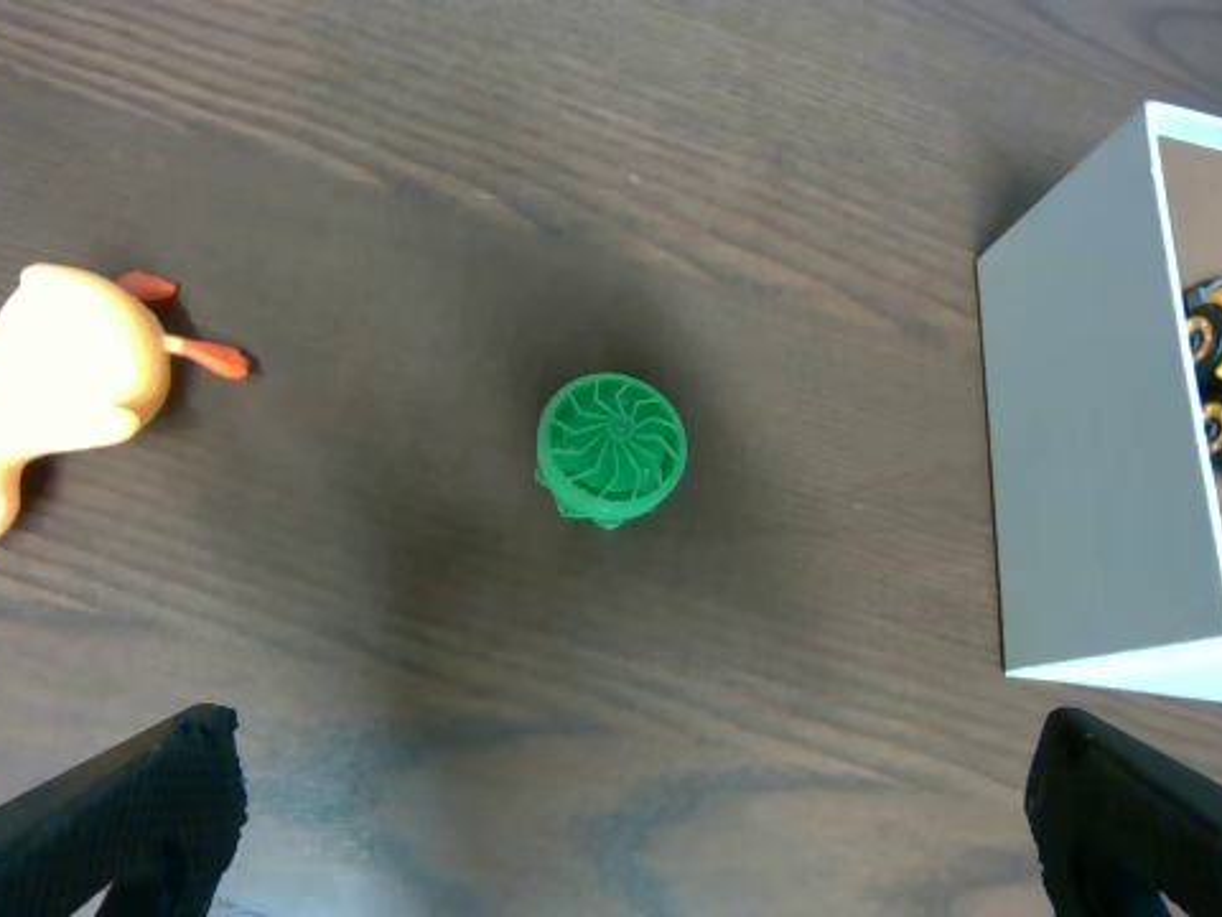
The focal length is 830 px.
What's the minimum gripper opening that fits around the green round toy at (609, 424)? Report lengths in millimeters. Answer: roughly 53 mm
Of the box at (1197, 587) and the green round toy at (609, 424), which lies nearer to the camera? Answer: the box
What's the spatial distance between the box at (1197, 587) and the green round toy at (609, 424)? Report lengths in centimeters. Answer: roughly 18.1 cm
